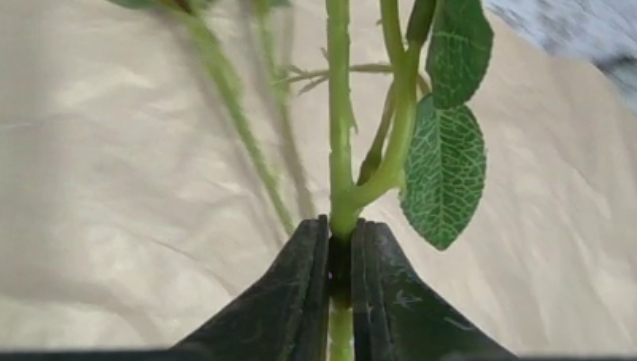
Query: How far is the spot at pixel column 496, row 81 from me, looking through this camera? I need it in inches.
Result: 18.6 in
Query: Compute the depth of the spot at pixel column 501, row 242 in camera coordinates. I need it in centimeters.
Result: 43.6 cm
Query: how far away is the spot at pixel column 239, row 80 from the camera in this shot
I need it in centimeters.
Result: 37.6 cm
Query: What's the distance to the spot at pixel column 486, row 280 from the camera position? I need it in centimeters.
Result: 42.3 cm
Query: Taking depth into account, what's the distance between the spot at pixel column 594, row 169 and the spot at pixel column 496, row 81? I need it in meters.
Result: 0.095 m
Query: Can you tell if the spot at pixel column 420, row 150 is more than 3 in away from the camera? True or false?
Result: true
